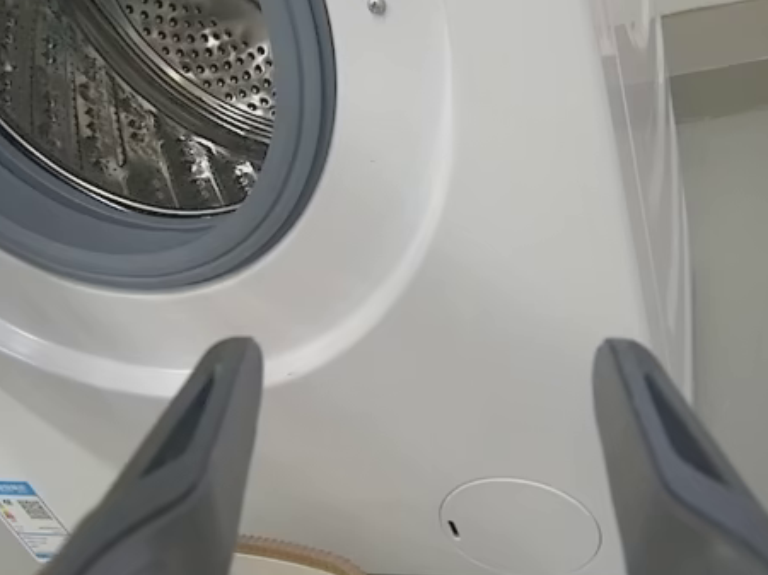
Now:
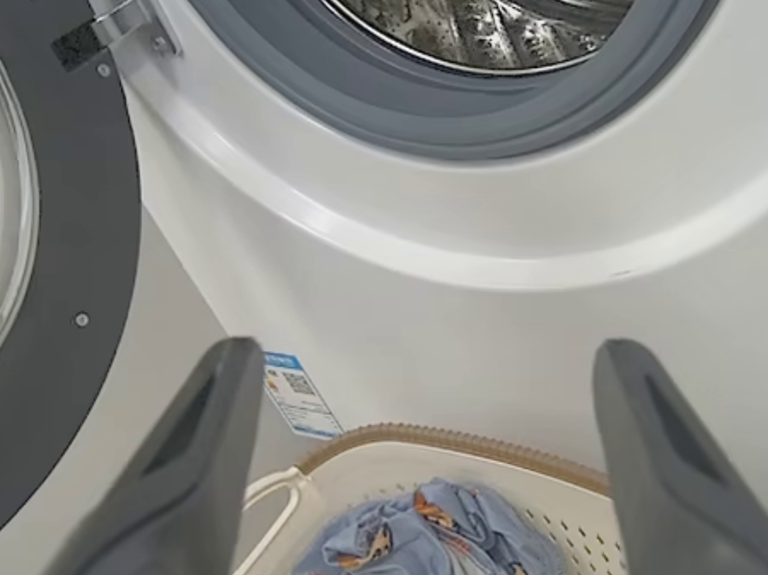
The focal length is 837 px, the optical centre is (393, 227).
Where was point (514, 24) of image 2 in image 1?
[224, 165]
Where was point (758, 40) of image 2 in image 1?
[356, 187]
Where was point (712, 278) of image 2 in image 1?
[357, 372]
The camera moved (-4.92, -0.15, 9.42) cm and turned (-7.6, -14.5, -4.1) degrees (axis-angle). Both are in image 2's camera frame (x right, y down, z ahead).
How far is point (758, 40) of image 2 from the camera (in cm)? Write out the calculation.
Same point in image 1: (356, 187)
Lens distortion: small
Without the rotation = (356, 187) rotated by (7.6, 14.5, 4.1) degrees = (579, 77)
Shift in x = 579 - 758 = -179 px
Pixels from centre = 579 - 393 = 186 px
Depth = (focal length · move right - pixels from centre · move ahead) / shift = (837 · (-4.92) - 186 · 9.42) / (-179) = (-4118.04 - 1752.12) / (-179) = -5870.16 / (-179) = 32.8 cm
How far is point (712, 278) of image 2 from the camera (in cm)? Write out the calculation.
Same point in image 1: (357, 372)
Lens distortion: small
Without the rotation = (357, 372) rotated by (7.6, 14.5, 4.1) degrees = (564, 266)
Shift in x = 564 - 712 = -148 px
Pixels from centre = 564 - 393 = 171 px
Depth = (focal length · move right - pixels from centre · move ahead) / shift = (837 · (-4.92) - 171 · 9.42) / (-148) = (-4118.04 - 1610.82) / (-148) = -5728.86 / (-148) = 38.7 cm
